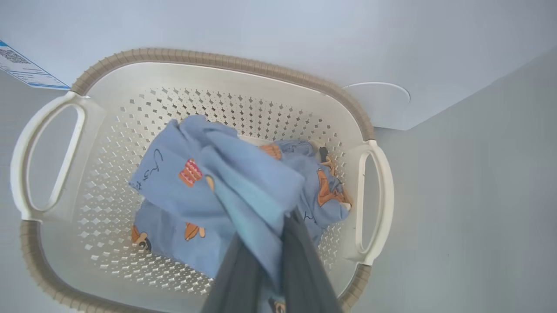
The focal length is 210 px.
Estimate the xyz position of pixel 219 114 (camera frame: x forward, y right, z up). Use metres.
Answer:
(0.299, -0.083, 0.052)

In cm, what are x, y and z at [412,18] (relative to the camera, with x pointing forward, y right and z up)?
(15.9, 10.3, 10.3)

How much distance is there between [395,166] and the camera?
0.327 metres

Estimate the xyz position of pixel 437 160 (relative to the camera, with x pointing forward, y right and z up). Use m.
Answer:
(0.330, 0.249, -0.013)

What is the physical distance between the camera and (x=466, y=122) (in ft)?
1.154

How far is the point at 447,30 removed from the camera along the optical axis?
166mm

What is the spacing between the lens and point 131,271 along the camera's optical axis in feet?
0.664

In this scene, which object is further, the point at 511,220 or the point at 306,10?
the point at 511,220

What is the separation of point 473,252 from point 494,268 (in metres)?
0.038

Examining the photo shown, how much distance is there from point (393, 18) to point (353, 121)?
0.305 feet

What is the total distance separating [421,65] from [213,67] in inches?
8.28

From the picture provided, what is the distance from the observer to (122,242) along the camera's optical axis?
0.232 metres

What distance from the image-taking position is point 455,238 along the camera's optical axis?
0.299 metres

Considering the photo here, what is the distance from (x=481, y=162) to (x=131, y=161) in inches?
20.48

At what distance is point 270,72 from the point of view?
21.9 centimetres

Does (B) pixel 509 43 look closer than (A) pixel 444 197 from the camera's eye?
Yes

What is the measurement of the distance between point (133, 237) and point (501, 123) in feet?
1.945

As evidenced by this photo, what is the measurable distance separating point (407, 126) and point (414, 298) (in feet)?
0.815

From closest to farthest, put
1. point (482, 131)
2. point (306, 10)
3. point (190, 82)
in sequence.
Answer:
point (306, 10), point (190, 82), point (482, 131)

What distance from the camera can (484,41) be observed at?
6.78 inches

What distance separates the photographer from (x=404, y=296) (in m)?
0.277

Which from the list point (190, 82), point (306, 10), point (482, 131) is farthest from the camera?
point (482, 131)

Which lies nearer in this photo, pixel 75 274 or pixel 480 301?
pixel 75 274
